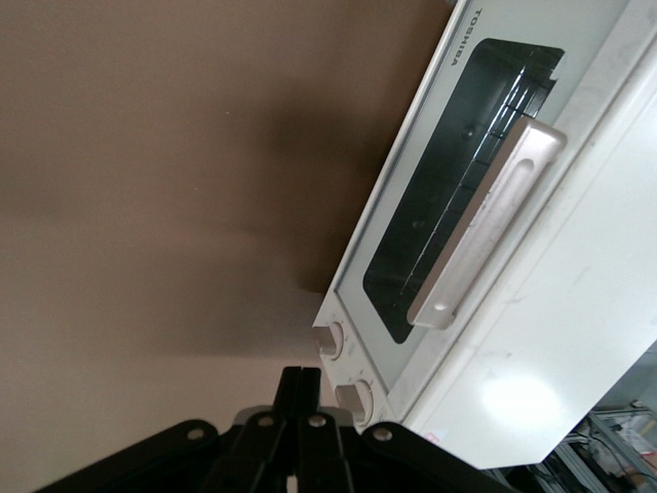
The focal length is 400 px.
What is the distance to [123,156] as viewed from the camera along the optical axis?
317 millimetres

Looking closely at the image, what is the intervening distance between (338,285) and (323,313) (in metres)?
0.038

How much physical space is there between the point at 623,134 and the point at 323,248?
286 mm

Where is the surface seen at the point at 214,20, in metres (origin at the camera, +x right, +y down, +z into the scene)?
(-0.087, -0.167, 0.288)

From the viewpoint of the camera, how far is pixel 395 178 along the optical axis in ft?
1.159

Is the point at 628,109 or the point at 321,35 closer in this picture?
the point at 628,109

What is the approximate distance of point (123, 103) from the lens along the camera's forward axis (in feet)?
0.974

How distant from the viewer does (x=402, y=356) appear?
0.959 ft

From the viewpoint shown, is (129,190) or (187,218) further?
(187,218)

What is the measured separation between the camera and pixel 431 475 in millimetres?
86

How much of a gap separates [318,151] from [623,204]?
240 mm

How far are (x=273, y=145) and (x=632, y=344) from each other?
340mm

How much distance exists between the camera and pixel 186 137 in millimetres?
324

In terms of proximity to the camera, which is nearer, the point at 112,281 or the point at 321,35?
the point at 321,35

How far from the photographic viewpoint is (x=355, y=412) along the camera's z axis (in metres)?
0.319

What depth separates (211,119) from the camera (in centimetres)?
32.4

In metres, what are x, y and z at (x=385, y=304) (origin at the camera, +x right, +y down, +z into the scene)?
(0.046, 0.050, 0.348)

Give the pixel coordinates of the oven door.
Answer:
[441, 185]
